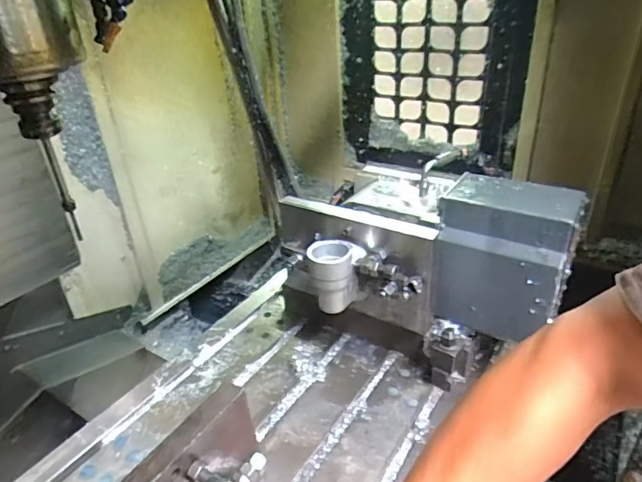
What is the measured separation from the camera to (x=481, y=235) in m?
0.712

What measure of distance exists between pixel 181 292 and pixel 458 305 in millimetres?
1116

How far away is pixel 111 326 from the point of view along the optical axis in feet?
4.757

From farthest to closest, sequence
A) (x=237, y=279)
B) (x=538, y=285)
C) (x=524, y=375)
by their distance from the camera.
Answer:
(x=237, y=279) → (x=538, y=285) → (x=524, y=375)

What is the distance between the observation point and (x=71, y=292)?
133.5 cm

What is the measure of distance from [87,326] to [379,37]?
1.221m

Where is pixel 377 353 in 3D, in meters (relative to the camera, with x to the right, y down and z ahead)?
(0.109, 0.217, 0.900)

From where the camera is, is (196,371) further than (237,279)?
No

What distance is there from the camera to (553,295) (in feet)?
2.280

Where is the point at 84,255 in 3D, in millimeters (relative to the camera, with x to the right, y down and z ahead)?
(-676, 42, 1334)

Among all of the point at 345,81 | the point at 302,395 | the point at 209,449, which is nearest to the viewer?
the point at 209,449

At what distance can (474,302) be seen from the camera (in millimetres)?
768

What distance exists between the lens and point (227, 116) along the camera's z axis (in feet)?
5.420

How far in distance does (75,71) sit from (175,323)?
0.824 metres

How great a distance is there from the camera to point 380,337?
91.6 centimetres

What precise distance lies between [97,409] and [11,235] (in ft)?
1.548

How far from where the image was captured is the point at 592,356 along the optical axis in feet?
0.926

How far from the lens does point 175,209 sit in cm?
157.1

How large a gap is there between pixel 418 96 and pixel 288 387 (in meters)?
1.037

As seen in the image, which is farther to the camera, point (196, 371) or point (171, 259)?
point (171, 259)

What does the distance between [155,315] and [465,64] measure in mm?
1252

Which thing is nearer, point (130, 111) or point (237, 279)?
point (130, 111)

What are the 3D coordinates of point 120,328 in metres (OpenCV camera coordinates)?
(-0.632, 0.274, 1.467)
